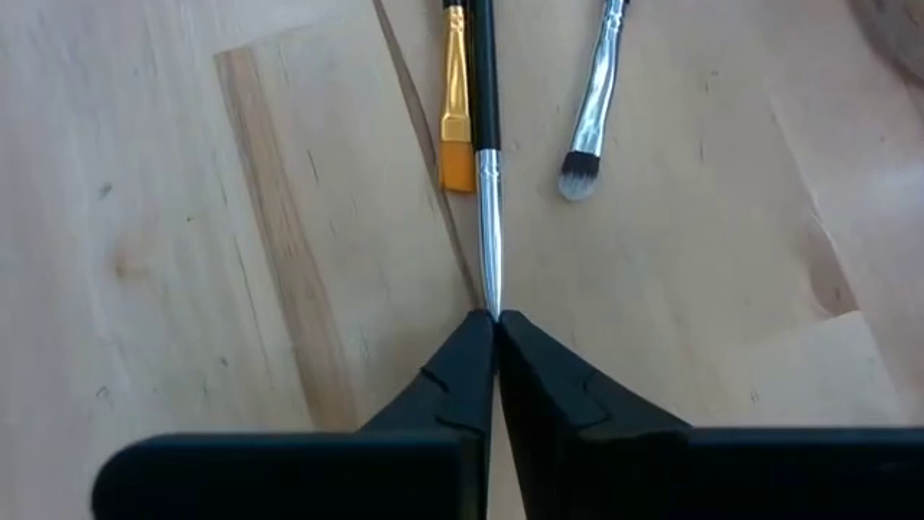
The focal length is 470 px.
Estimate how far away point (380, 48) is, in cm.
11.0
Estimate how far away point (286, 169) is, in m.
0.11
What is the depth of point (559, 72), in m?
0.11
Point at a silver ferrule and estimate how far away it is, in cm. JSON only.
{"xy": [488, 156], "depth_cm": 10.6}
